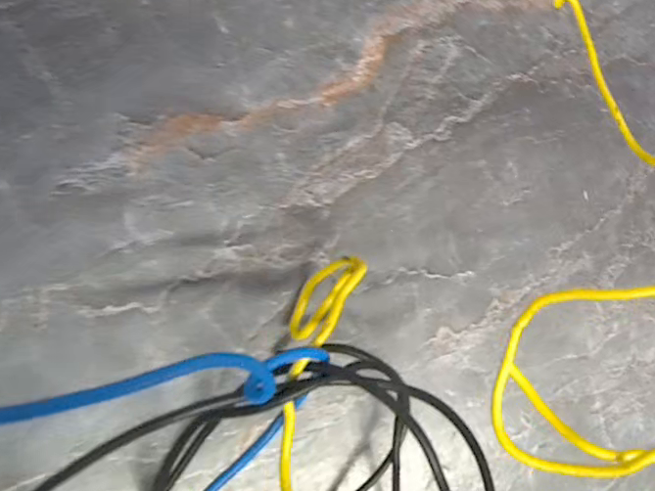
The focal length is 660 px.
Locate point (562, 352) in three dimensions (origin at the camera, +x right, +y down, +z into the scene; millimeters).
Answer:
(96, 43, 267)

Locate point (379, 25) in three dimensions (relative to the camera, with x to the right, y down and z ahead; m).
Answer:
(0.018, -0.071, 0.232)

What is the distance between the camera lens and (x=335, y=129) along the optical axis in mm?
230

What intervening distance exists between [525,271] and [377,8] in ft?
0.36

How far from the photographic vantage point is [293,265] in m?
0.23

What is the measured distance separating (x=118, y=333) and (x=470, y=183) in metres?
0.12

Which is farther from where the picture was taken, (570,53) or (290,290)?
(570,53)

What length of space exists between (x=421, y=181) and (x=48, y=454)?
0.13 metres

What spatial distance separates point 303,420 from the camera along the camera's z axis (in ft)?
0.77

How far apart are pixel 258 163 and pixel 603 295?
15.3 centimetres

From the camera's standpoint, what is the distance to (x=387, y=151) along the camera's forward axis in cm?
23.6

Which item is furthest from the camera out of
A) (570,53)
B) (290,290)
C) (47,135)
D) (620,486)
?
(620,486)

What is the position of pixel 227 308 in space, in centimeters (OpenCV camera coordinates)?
(-2.6, 1.7, 22.4)

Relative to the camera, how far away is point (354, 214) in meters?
0.23

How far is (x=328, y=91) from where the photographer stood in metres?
0.23

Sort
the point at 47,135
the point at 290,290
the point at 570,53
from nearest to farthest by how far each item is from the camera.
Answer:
1. the point at 47,135
2. the point at 290,290
3. the point at 570,53

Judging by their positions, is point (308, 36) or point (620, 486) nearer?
point (308, 36)

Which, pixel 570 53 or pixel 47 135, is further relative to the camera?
pixel 570 53

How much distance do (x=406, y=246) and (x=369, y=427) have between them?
0.06 m

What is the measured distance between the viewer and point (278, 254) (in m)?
0.23

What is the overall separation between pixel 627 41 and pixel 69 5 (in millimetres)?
207

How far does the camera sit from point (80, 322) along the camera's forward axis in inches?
8.35

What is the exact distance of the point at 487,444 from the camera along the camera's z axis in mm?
257
